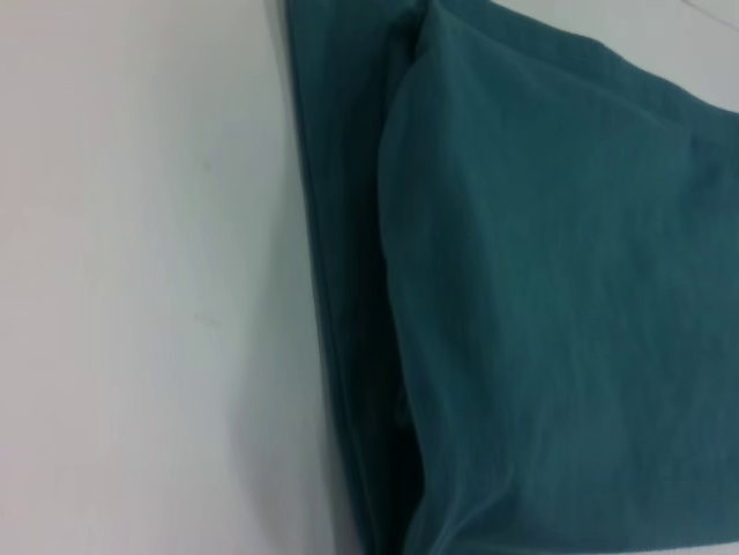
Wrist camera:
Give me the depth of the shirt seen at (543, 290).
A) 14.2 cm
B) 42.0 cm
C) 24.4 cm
C)
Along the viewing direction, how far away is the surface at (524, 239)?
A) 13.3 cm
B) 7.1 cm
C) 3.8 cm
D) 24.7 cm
D)
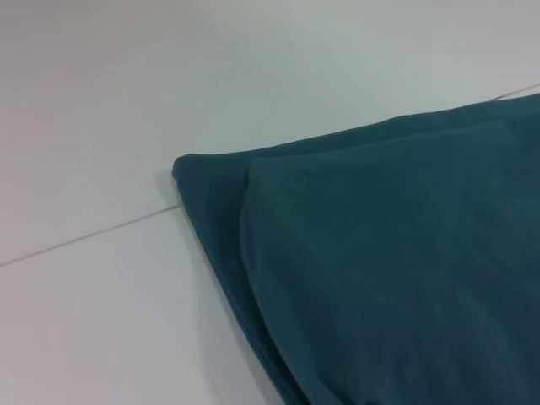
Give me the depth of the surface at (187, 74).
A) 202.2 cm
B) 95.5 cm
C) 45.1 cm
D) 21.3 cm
C)
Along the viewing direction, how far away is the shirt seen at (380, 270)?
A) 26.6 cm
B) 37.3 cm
A)
